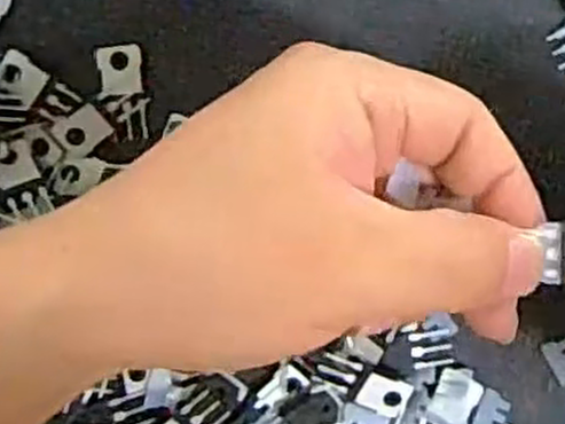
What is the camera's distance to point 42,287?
0.207 m

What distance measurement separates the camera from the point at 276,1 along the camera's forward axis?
31.6cm

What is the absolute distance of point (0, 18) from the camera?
0.319m

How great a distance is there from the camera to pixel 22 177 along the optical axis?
12.58 inches

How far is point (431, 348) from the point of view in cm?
32.4

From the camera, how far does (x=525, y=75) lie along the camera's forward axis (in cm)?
31.2

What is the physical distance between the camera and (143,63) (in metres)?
0.319

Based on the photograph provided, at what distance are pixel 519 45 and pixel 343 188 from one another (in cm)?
13.7

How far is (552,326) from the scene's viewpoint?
1.050 ft

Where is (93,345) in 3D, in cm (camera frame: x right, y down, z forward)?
(-4.2, 3.0, 20.9)

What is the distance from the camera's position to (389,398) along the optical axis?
31.6cm

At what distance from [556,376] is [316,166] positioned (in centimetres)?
16.4

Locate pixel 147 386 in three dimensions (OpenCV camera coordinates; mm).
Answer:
(-48, 63, 332)

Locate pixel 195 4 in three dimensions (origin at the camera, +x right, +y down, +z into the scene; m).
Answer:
(-0.030, -0.074, 0.318)
